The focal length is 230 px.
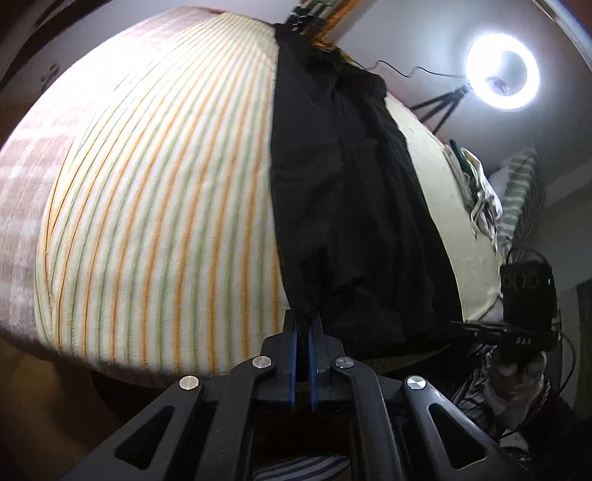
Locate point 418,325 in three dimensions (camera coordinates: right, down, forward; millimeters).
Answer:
(107, 72, 171)

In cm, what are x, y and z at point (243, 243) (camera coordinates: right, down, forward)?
(-3.2, 0.2, 13.8)

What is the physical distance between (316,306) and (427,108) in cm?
74.2

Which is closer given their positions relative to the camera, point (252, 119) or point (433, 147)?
point (252, 119)

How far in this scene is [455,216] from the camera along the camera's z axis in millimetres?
365

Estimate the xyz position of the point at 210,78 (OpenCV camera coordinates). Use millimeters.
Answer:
(-84, -163, 179)

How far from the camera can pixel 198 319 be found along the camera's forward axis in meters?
0.109

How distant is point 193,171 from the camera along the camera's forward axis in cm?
13.7

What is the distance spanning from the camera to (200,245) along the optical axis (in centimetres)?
12.3

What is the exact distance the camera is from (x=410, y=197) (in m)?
0.249

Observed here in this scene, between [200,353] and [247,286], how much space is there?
4.7 cm

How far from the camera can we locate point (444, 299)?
0.677 feet

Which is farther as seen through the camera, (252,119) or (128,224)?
(252,119)

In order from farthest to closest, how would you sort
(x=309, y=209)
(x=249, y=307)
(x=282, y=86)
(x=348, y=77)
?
(x=348, y=77)
(x=282, y=86)
(x=309, y=209)
(x=249, y=307)

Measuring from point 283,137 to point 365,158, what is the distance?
0.100 metres

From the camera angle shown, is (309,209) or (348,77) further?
(348,77)

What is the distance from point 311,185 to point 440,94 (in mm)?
688

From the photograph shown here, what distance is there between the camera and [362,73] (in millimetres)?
365

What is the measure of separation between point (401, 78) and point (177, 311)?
736mm

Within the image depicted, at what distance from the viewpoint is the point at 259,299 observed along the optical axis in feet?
0.428

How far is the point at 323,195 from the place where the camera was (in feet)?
0.574

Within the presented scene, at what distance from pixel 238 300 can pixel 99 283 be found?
8.0 cm

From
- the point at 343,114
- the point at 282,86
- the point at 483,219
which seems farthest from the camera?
the point at 483,219
